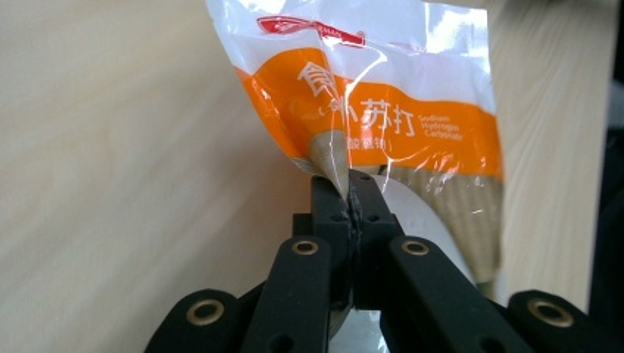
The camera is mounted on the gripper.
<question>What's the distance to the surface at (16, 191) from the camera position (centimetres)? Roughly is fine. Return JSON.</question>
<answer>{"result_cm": 13}</answer>
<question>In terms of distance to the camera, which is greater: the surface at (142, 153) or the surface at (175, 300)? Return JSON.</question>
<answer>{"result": "surface at (142, 153)"}</answer>
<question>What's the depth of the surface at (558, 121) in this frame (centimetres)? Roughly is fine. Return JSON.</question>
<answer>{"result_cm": 24}</answer>
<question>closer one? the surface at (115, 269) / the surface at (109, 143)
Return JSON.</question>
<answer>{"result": "surface at (115, 269)"}</answer>
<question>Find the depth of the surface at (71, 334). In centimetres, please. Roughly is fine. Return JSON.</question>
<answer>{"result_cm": 11}</answer>
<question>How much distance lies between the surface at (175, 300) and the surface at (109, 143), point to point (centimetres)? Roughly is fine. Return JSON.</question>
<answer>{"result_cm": 8}</answer>
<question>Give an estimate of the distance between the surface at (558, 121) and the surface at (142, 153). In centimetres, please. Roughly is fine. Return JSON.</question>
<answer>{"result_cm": 29}</answer>
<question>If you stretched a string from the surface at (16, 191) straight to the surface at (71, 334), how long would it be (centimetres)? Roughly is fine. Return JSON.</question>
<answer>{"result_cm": 6}</answer>
